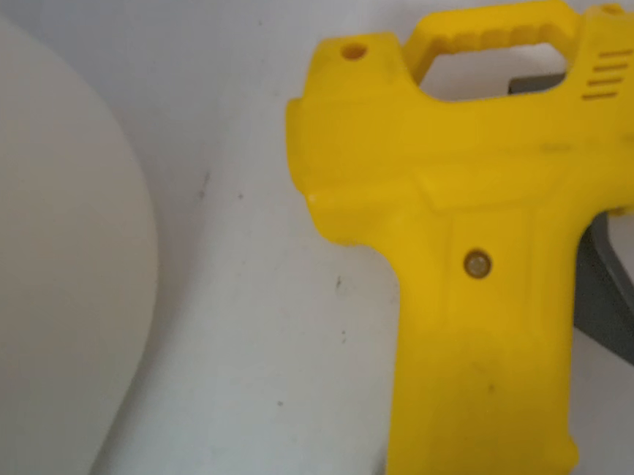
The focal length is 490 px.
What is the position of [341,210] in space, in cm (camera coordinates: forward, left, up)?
(8.6, -0.5, 0.4)

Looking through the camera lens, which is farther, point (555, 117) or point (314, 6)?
point (314, 6)

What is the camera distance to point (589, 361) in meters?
0.095

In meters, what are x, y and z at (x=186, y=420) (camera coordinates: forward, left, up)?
(0.117, 0.027, -0.037)

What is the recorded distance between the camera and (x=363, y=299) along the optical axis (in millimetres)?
109

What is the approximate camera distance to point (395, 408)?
0.259ft

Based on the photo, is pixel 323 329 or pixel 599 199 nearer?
pixel 599 199

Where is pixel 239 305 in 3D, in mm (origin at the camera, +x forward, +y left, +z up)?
(115, 16, -14)

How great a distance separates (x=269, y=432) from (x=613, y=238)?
3.34 inches

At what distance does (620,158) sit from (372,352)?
0.205 feet

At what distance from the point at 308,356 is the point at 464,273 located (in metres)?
0.046

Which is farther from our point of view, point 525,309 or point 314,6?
point 314,6

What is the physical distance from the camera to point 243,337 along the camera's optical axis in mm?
115

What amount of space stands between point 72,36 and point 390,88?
8.3cm

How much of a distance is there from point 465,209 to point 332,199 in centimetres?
2.3

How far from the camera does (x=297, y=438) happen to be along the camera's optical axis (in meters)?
0.110

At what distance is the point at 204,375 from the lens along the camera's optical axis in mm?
116

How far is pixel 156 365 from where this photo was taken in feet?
0.391

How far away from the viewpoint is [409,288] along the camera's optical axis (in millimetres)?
81

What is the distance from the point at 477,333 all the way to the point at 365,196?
0.028 metres

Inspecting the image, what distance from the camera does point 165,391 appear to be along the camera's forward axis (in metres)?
0.118
